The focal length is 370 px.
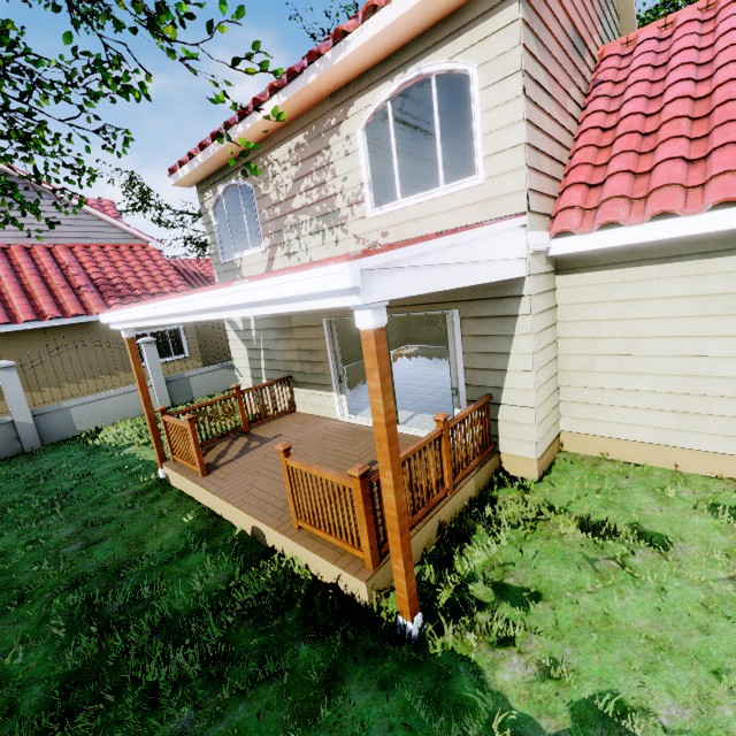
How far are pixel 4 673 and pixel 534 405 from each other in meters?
6.19

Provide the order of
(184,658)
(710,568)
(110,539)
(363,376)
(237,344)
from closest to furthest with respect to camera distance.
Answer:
(184,658)
(710,568)
(110,539)
(237,344)
(363,376)

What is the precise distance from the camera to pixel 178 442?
20.8 feet

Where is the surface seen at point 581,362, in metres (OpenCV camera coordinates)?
(3.16, -0.08, 5.45)

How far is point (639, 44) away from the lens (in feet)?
19.8

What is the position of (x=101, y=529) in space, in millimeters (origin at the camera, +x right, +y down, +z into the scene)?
(-3951, 2398, 5461)

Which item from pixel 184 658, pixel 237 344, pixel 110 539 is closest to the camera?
pixel 184 658

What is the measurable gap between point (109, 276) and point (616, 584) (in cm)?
1810

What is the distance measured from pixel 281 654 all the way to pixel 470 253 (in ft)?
12.9

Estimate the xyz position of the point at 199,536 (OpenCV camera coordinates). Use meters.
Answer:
(-2.28, 2.28, 4.97)

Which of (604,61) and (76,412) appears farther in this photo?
(76,412)

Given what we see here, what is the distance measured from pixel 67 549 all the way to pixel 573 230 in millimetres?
7986

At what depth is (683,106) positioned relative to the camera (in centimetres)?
473

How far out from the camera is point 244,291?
312 centimetres

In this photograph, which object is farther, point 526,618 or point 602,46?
point 602,46

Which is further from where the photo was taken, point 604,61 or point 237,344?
point 237,344

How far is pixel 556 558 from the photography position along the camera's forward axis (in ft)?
12.5

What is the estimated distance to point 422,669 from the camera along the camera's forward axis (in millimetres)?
2879

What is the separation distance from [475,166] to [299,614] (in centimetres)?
553

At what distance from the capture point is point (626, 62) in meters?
6.09

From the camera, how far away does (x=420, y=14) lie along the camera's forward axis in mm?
4426

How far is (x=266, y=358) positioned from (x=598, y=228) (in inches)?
281

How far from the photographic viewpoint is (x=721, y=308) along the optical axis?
4.33m
